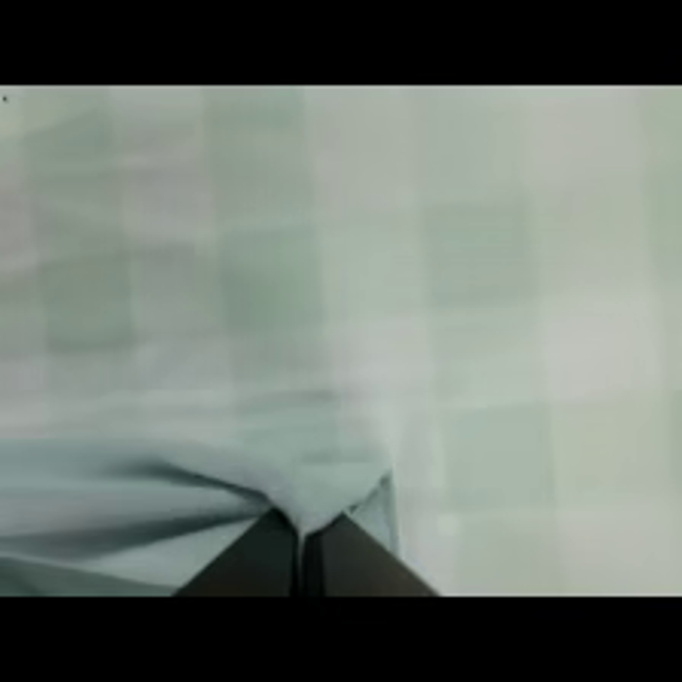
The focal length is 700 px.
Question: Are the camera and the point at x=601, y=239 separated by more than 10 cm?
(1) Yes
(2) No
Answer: 1

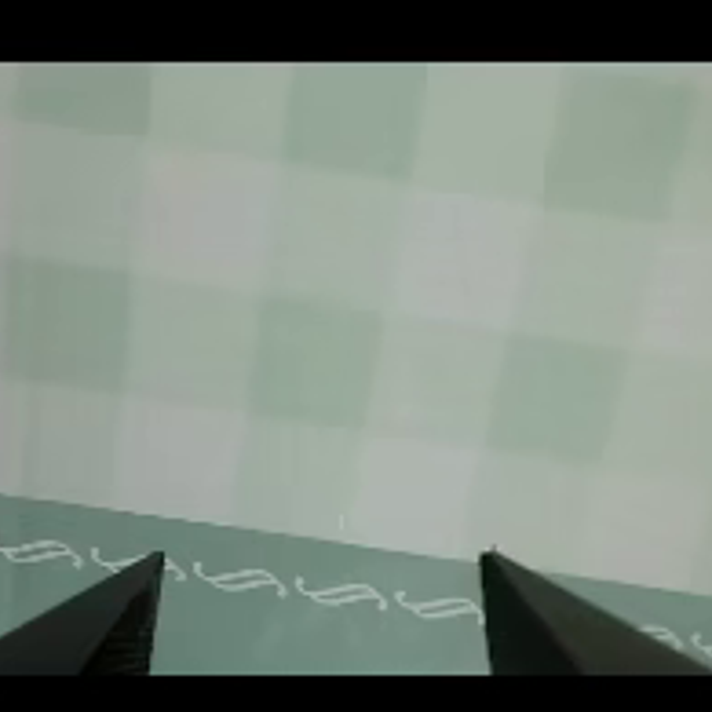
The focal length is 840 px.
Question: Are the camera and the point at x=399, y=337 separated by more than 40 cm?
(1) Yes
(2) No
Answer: 2

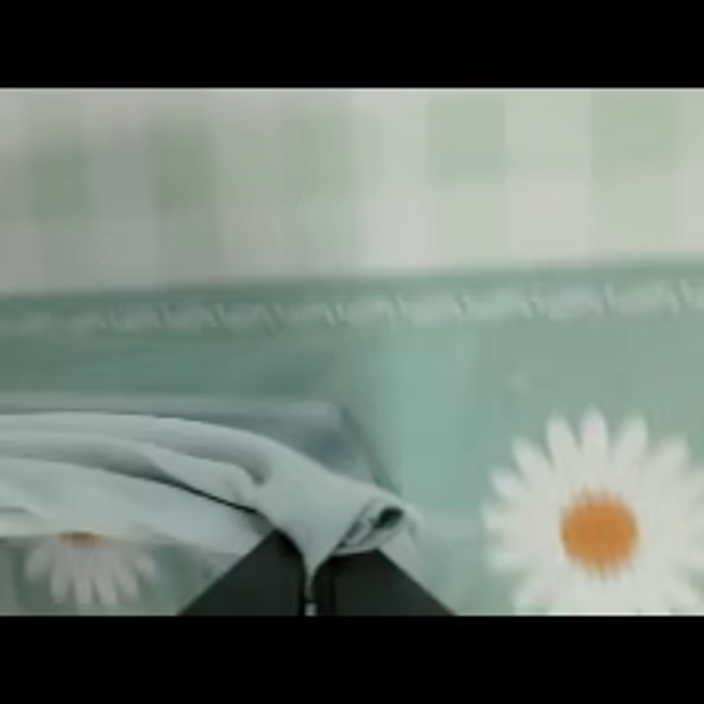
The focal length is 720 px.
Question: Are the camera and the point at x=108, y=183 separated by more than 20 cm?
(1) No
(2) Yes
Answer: 2

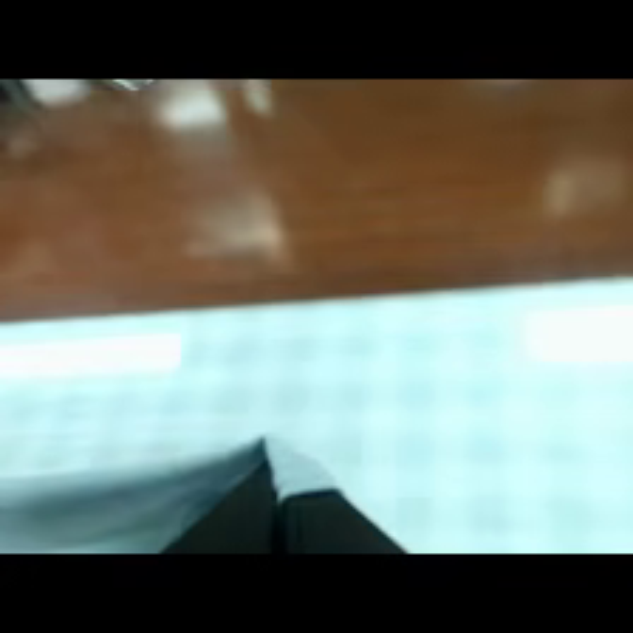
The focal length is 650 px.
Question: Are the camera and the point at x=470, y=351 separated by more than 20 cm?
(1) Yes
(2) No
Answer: 1

